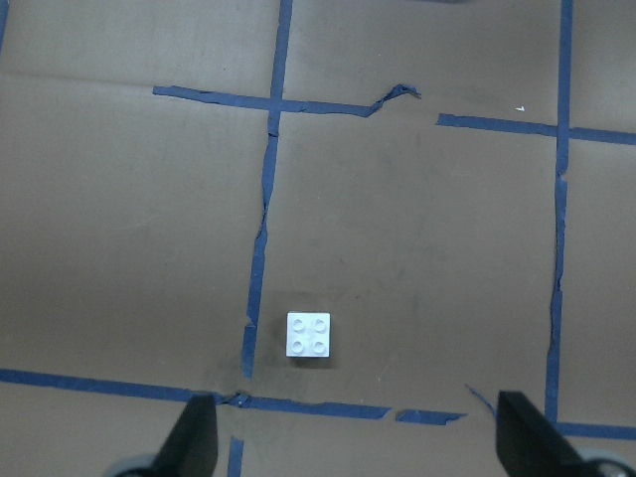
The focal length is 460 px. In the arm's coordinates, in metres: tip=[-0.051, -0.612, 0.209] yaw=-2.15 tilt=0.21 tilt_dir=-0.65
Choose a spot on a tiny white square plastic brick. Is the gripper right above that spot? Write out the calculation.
Tiny white square plastic brick: at (308, 328)
Going straight down, the gripper lands at: (333, 344)
Offset right in the picture ≈ -0.019 m
Offset up in the picture ≈ 0.014 m
Picture right, in the arm's axes = (cos(yaw), sin(yaw)) = (cos(-2.15), sin(-2.15)) = (-0.547, -0.837)
Picture up, in the arm's axes = (-sin(yaw), cos(yaw)) = (0.837, -0.547)
Move = offset right * picture right + offset up * picture up = -0.019 * (-0.547, -0.837) + 0.014 * (0.837, -0.547) = (0.022, 0.008) m
Goal = tip + move = (-0.051, -0.612) + (0.022, 0.008) = (-0.029, -0.604) m
Length of the move = sqrt(0.022^2 + 0.008^2) = 0.023 m
Lined up (within 0.02 m)? 0.023 >= 0.02, so no
